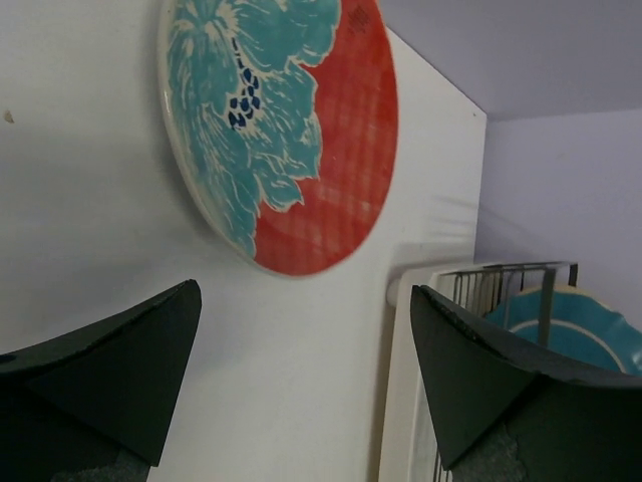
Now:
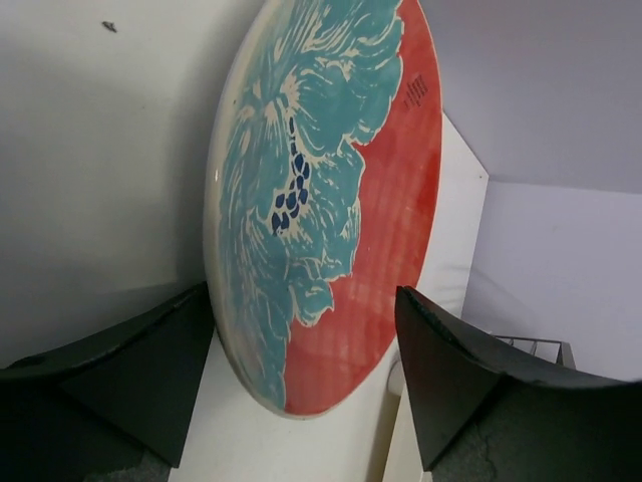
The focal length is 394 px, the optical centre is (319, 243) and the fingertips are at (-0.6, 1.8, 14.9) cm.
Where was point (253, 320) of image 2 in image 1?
[218, 187]
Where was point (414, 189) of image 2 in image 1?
[374, 108]
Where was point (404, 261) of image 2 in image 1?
[373, 172]
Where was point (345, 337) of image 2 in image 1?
[318, 229]
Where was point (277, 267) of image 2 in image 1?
[238, 155]
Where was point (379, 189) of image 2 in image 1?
[336, 106]
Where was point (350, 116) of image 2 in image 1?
[293, 41]
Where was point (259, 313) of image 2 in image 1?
[224, 185]
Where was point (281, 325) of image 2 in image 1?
[248, 201]
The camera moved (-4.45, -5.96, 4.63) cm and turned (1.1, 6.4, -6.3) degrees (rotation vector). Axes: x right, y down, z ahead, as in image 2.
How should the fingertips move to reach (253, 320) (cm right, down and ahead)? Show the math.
In image 1: (218, 187)
Lens distortion: small
Corrected for the turn = (218, 187) rotated by (-1.1, -6.4, 6.3) degrees = (177, 179)
Disparity in y = 179 - 320 = -141 px
Pixels from centre = 179 - 243 = -64 px
Depth = (focal length * move down - pixels from centre * move ahead) / disparity = (394 * (-5.96) - (-64) * 4.63) / (-141) = (-2348.24 - (-296.32)) / (-141) = -2051.92 / (-141) = 14.6 cm
Right of the camera = (x - centre x) * depth / focal length = (253 - 319) * 14.6 / 394 = -2.4 cm
Down from the camera = (y - centre y) * depth / focal length = (320 - 243) * 14.6 / 394 = 2.9 cm
From the fingertips = (right, down, depth) - fingertips = (-2.4, 2.9, 14.6) - (-0.6, 1.8, 14.9) = (-1.8, 1.1, -0.3) cm
Between the fingers? yes
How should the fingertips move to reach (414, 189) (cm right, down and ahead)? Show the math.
In image 1: (374, 108)
Lens distortion: small
Corrected for the turn = (374, 108) rotated by (-1.1, -6.4, 6.3) degrees = (343, 122)
Disparity in x = 343 - 414 = -71 px
Pixels from centre = 343 - 319 = 24 px
Depth = (focal length * move right - pixels from centre * move ahead) / disparity = (394 * (-4.45) - 24 * 4.63) / (-71) = (-1753.3 - 111.12) / (-71) = -1864.42 / (-71) = 26.3 cm
Right of the camera = (x - centre x) * depth / focal length = (414 - 319) * 26.3 / 394 = 6.3 cm
Down from the camera = (y - centre y) * depth / focal length = (189 - 243) * 26.3 / 394 = -3.6 cm
From the fingertips = (right, down, depth) - fingertips = (6.3, -3.6, 26.3) - (-0.6, 1.8, 14.9) = (6.9, -5.4, 11.4) cm
Between the fingers? no
